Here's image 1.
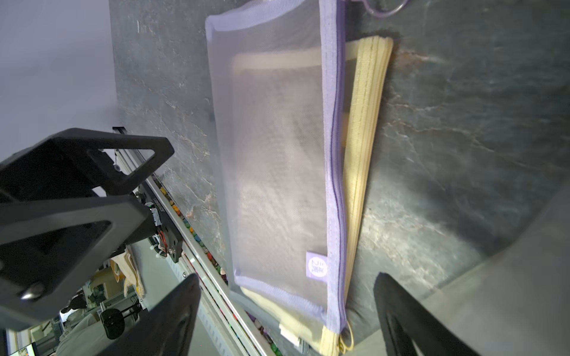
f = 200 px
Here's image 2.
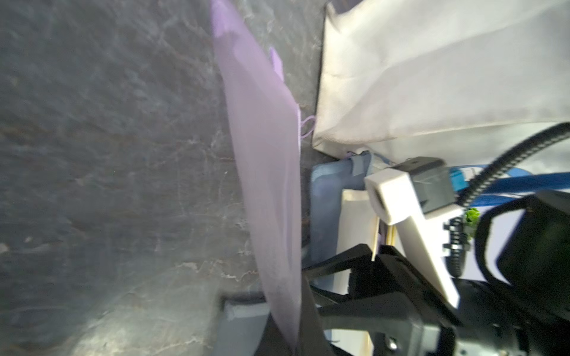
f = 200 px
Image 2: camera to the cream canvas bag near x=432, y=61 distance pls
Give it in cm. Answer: 17.1
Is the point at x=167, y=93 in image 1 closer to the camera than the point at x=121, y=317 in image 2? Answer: no
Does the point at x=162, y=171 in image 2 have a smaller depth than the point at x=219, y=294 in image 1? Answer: yes
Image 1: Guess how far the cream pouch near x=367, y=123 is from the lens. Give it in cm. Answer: 11.7
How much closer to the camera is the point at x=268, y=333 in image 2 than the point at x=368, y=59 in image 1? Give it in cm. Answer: 4.8
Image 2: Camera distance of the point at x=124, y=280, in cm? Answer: 9.6
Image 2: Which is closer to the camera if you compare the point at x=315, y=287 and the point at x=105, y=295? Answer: point at x=105, y=295
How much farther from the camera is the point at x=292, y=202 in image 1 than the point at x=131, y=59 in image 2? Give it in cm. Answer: 6.6
